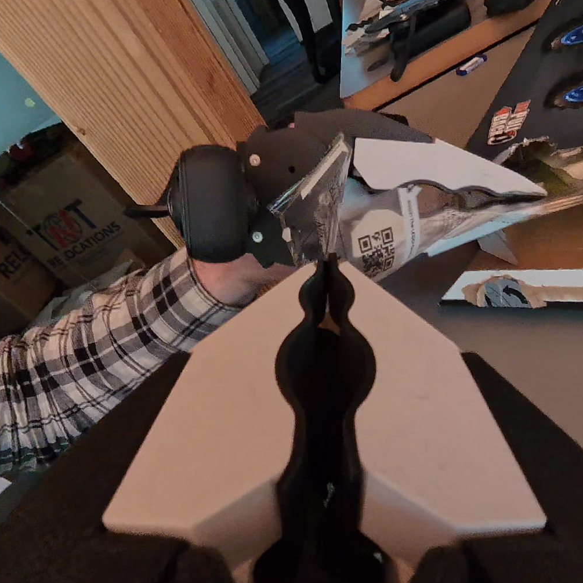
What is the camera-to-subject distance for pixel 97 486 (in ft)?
0.228

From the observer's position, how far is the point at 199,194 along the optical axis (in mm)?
176

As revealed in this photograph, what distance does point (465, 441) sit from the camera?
0.241ft

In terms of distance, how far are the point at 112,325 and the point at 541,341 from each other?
32.7 cm

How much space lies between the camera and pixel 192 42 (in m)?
0.619

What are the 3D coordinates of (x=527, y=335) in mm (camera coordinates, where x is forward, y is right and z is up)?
(265, 140, -27)

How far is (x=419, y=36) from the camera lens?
23.85 inches

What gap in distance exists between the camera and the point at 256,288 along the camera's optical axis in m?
0.351

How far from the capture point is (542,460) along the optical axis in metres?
0.069

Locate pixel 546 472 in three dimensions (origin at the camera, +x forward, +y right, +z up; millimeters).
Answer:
(67, 39, -28)

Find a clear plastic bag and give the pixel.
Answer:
(378, 240)

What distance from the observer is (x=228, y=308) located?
0.370 meters

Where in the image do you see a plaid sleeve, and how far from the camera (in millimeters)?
(11, 384), 430 millimeters
